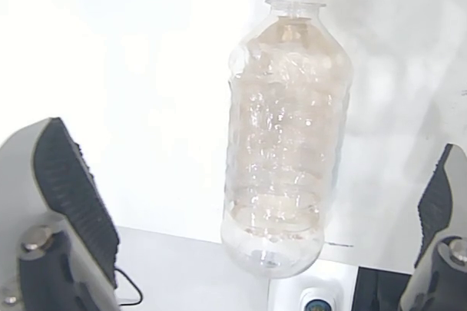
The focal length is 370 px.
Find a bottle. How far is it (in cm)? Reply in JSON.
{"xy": [291, 74], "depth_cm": 18.1}
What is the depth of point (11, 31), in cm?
25.7
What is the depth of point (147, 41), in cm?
24.5
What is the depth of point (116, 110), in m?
0.267
